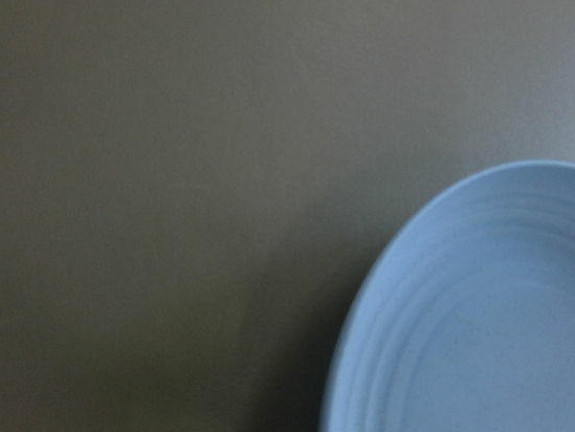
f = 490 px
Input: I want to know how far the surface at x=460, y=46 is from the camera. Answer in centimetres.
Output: 25.9 cm
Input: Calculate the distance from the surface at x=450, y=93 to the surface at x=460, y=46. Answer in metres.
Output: 0.031 m
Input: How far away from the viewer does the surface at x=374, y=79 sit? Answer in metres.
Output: 0.235 m
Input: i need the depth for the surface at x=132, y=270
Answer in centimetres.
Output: 17.7 cm
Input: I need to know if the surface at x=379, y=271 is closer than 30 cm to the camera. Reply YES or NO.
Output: YES
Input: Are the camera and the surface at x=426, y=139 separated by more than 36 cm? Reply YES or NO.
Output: NO
